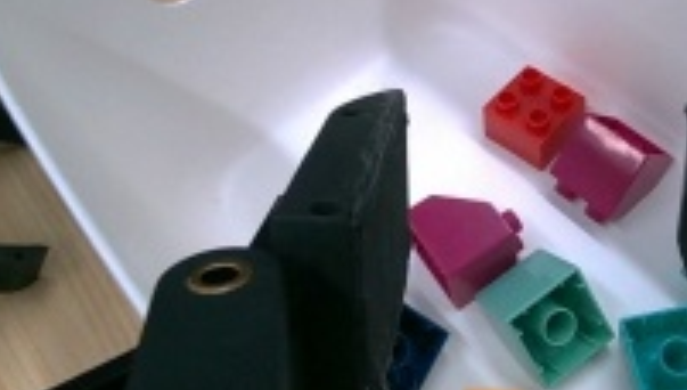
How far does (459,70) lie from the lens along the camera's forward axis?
0.34 m

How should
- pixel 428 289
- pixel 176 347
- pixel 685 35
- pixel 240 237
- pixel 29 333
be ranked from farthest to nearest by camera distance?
pixel 29 333 → pixel 240 237 → pixel 428 289 → pixel 685 35 → pixel 176 347

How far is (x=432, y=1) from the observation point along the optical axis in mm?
346

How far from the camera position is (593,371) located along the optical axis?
0.854ft

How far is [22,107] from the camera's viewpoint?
19.2cm

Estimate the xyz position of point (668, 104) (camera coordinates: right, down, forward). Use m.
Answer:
(0.127, -0.035, 0.272)

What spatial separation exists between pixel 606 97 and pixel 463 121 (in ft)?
0.21

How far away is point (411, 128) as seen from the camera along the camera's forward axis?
0.34 metres

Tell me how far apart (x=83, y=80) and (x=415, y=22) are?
15.4 centimetres

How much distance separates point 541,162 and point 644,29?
0.07 m

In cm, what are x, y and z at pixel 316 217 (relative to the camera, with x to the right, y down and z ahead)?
(-0.2, 0.2, 7.7)

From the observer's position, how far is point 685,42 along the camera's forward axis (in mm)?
242

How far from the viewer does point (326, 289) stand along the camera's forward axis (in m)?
0.08

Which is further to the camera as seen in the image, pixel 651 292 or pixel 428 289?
pixel 428 289

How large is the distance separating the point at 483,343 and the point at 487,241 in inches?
1.64

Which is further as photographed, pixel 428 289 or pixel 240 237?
pixel 240 237

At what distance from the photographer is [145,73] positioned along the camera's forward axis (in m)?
0.29
